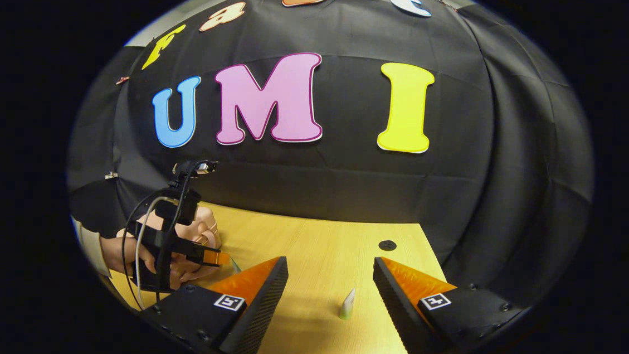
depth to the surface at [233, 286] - 0.085 m
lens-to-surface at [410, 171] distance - 0.481 m
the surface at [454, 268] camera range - 0.476 m
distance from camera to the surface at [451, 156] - 0.433 m
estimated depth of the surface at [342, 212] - 0.588 m
